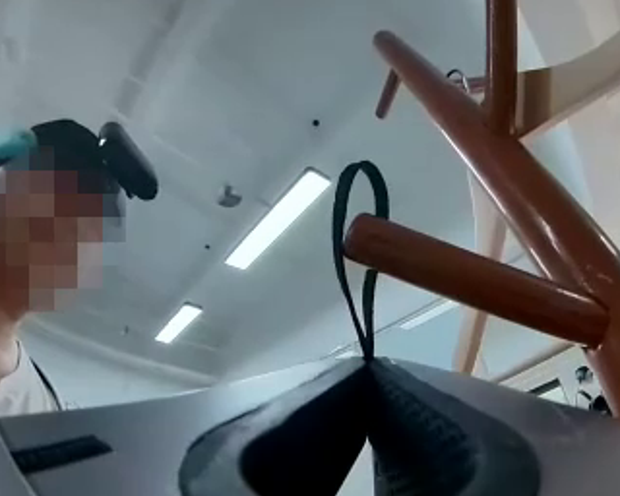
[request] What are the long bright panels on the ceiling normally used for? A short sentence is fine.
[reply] They are used to light up the room.
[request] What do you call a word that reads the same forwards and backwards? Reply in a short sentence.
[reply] It is called a palindrome.
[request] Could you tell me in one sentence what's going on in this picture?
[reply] Seen from a low angle in a room with a pale ceiling, a thin loop is around a peg of a brown rack, while a person with a blurred face stands at the left.
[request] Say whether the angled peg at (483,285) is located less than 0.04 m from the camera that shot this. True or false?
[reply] False.
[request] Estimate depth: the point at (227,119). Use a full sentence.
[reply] The point at (227,119) appears at a camera distance of 2.5 m.
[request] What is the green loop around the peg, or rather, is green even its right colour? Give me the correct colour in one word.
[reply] Black
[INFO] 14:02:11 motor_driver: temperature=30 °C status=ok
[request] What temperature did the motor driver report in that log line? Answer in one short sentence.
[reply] The motor driver reported a temperature of 30 °C.
